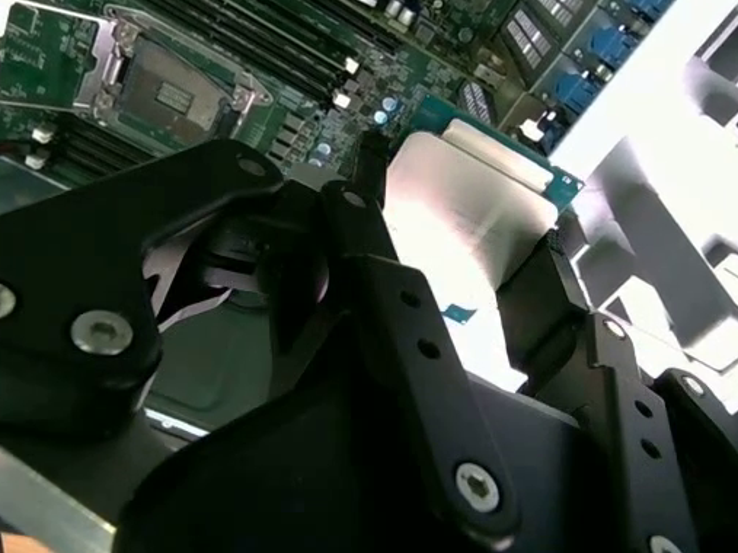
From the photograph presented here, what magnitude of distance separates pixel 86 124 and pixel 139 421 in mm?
337

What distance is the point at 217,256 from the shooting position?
0.349ft

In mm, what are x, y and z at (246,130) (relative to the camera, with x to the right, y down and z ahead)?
(-75, -90, 355)

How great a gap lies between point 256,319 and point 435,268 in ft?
0.80

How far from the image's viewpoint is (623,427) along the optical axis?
87 millimetres

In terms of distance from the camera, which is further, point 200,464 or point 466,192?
point 466,192

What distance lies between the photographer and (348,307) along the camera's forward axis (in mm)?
90

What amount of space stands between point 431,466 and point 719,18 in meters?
0.17

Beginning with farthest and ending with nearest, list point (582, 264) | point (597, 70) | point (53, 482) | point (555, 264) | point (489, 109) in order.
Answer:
point (582, 264) → point (489, 109) → point (597, 70) → point (555, 264) → point (53, 482)

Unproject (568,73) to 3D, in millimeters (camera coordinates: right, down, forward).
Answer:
(78, -79, 219)

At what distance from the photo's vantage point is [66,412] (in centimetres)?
6.5

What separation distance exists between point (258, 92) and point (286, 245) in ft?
0.85

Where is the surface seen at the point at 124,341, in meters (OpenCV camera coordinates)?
(-0.029, 0.008, 0.069)

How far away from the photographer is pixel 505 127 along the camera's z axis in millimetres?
235

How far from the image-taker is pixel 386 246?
0.10 meters

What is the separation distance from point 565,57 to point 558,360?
0.14 metres

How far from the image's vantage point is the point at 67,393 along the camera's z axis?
0.06 metres

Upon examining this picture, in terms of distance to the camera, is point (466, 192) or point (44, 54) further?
point (44, 54)

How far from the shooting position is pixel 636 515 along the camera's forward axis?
0.07m

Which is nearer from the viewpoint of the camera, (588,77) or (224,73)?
(588,77)

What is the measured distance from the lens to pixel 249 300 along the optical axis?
1.253ft

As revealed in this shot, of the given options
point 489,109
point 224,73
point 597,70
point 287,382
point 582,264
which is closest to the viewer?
point 287,382

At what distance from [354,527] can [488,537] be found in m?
0.01
